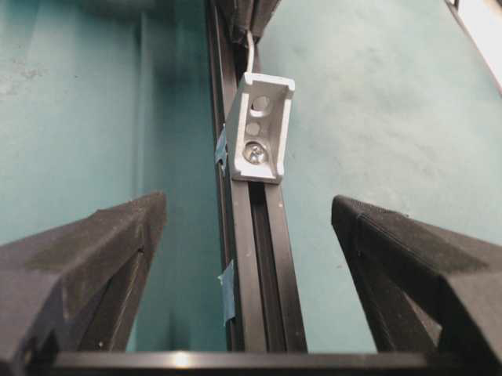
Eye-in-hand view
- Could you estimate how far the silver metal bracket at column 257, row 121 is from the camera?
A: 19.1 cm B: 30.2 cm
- A
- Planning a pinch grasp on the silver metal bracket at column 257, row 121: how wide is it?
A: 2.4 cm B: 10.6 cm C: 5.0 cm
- A
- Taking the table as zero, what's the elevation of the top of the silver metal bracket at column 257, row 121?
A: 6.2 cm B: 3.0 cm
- A
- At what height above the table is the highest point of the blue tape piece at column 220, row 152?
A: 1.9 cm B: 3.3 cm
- B
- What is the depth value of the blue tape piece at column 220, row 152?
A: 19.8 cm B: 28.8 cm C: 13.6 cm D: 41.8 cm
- A
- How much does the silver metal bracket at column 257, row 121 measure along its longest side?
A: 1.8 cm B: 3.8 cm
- B
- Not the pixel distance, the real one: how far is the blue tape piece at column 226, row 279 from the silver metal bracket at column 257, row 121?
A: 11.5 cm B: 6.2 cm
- B
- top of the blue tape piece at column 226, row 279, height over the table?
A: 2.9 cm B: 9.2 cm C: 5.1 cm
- A
